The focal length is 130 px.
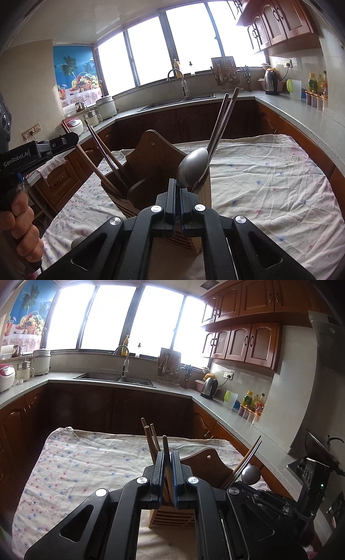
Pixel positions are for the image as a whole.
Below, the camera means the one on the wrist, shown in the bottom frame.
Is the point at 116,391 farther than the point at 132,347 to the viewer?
No

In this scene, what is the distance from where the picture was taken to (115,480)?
304mm

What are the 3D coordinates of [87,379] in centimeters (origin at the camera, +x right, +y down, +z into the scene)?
(-71.5, -37.9, 102.1)

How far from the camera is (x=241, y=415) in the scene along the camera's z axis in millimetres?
1039

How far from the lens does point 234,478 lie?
0.205 m

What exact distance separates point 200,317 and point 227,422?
63.96 inches

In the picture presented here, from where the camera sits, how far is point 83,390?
38.74 inches

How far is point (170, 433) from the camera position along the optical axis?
1364 mm

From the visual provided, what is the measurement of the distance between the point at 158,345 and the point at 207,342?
67.4 cm

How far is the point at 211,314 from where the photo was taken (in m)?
1.172

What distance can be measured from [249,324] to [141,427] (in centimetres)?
145.4

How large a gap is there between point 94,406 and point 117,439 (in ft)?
2.670

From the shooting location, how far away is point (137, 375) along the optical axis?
1.559m

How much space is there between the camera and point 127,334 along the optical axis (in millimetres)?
1460

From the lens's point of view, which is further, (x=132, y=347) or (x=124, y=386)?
(x=132, y=347)

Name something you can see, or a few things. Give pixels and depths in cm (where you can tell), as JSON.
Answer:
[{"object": "tabletop", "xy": [75, 463], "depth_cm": 30.5}, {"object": "wooden holder", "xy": [172, 517], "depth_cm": 18.5}, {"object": "wooden chopstick", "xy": [166, 452]}]

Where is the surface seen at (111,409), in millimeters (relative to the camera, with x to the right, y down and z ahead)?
(-489, -109, 1133)

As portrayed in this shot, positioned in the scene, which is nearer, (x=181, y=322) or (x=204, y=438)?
(x=204, y=438)
